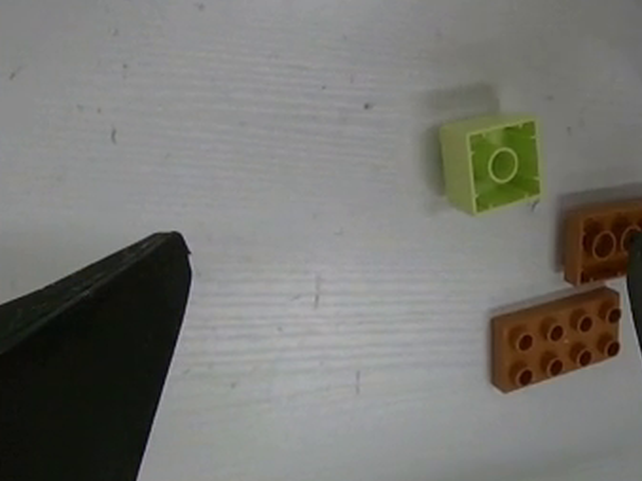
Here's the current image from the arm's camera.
For alignment with the yellow-green lego at column 491, row 152, the direction of travel is right.
To bring the tool in line with the orange-brown lego at column 553, row 338, nudge it right.
The yellow-green lego at column 491, row 152 lies ahead of the gripper tips, along the gripper axis, by 9 centimeters.
In the pointing direction, the distance still to close between the jaws and the orange-brown lego at column 553, row 338 is 6 centimeters.
